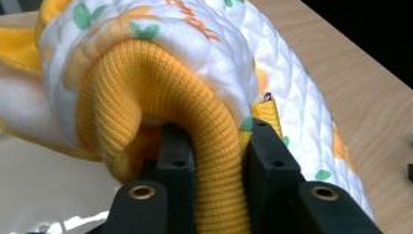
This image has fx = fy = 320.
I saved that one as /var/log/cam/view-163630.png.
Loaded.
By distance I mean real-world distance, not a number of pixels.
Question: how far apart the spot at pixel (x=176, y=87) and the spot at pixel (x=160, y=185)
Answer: Roughly 0.025 metres.

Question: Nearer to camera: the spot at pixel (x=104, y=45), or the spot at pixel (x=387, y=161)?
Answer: The closer one is the spot at pixel (x=104, y=45).

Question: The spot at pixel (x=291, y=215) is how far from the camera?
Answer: I'd estimate 0.075 metres.

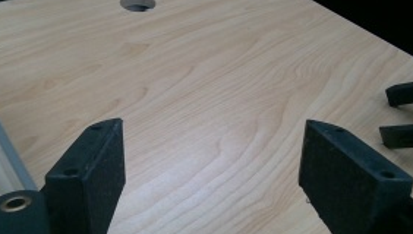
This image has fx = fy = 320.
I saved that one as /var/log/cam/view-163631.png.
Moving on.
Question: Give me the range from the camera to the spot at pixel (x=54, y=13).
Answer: The spot at pixel (x=54, y=13) sits about 0.394 metres away.

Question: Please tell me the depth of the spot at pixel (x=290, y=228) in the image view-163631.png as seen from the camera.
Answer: Roughly 0.251 metres from the viewpoint.

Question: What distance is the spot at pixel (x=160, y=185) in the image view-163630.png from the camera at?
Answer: 0.069 metres or so.

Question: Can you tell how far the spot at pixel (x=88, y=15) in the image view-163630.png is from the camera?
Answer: 0.096 metres.

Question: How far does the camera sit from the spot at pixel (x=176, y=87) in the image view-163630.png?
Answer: 0.081 metres or so.

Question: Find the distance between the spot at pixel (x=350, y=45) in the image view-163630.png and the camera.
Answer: Roughly 0.588 metres from the viewpoint.

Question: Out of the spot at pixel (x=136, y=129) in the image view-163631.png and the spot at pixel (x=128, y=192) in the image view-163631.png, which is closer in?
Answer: Looks like the spot at pixel (x=128, y=192) in the image view-163631.png.

